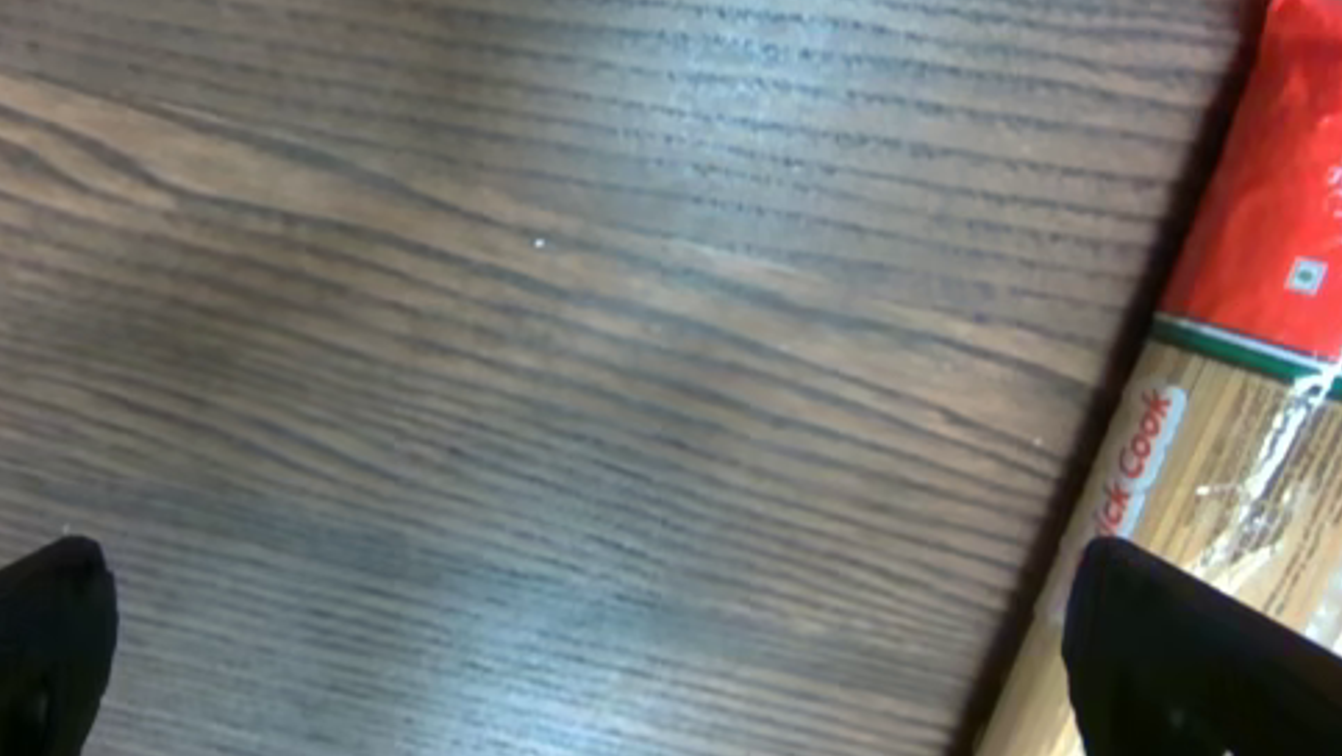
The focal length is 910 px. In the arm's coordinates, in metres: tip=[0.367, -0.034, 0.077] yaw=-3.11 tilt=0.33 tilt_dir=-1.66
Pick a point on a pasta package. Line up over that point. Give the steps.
Pasta package: pixel (1273, 471)
Going straight down, the gripper lands at: (555, 383)
Gap right in the picture ≈ 0.133 m
Gap up in the picture ≈ -0.011 m
Picture right, in the arm's axes = (cos(yaw), sin(yaw)) = (cos(-3.11), sin(-3.11)) = (-1.000, -0.032)
Picture up, in the arm's axes = (-sin(yaw), cos(yaw)) = (0.032, -1.000)
Move = gap right × picture right + gap up × picture up = 0.133 × (-1.000, -0.032) + (-0.011) × (0.032, -1.000) = (-0.133, 0.007) m
Target = tip + move = (0.367, -0.034) + (-0.133, 0.007) = (0.234, -0.027) m
Distance to move = √((-0.133)² + 0.007²) = 0.133 m
Lined up before moving (within 0.02 m)? 0.133 ≥ 0.02, so no
